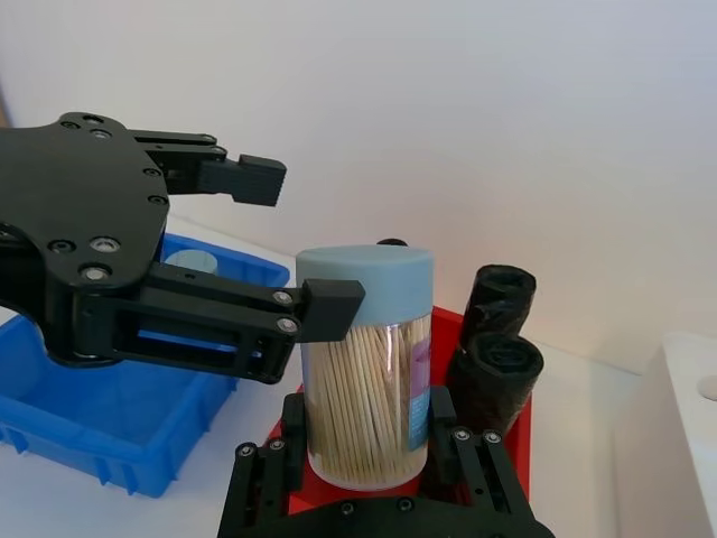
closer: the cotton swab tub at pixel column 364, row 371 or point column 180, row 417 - the cotton swab tub at pixel column 364, row 371
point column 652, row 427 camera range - 13.4 inches
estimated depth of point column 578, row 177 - 16.3 inches
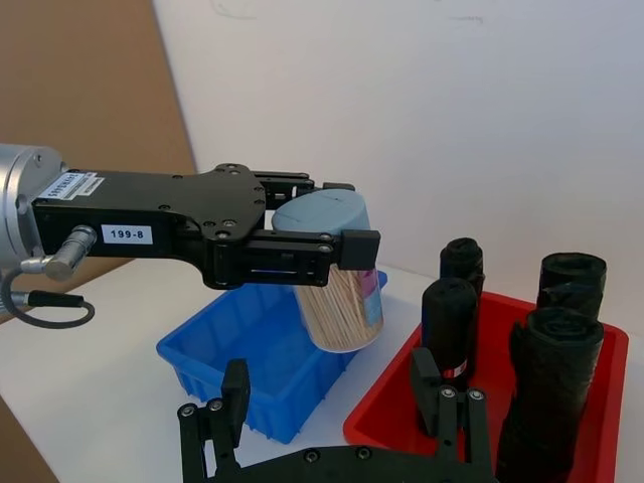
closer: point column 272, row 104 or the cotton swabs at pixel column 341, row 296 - the cotton swabs at pixel column 341, row 296
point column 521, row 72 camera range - 16.3 inches
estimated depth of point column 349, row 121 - 22.3 inches
